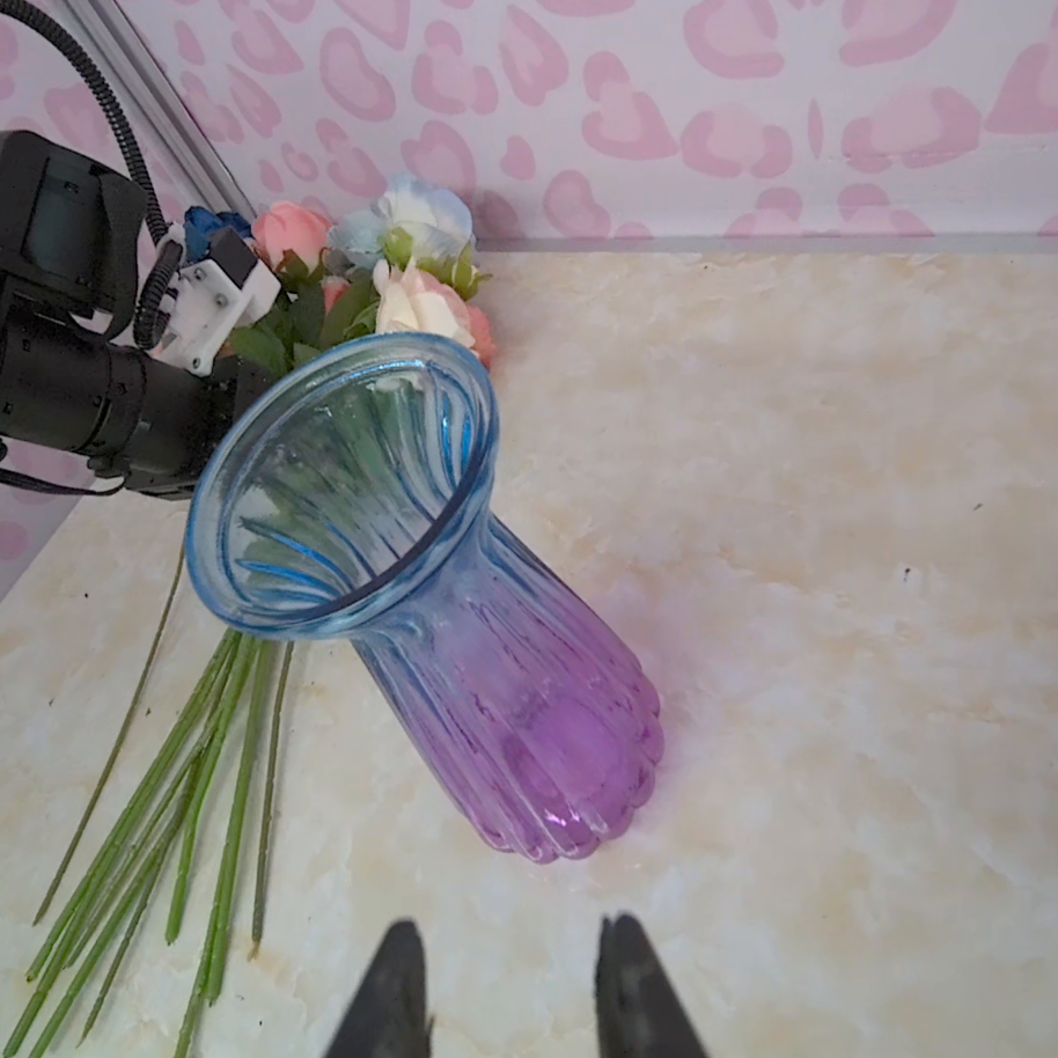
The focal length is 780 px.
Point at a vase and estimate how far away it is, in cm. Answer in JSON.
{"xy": [346, 536], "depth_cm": 26.5}
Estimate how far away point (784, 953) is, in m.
0.306
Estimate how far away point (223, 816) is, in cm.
44.0
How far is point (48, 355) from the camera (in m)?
0.353
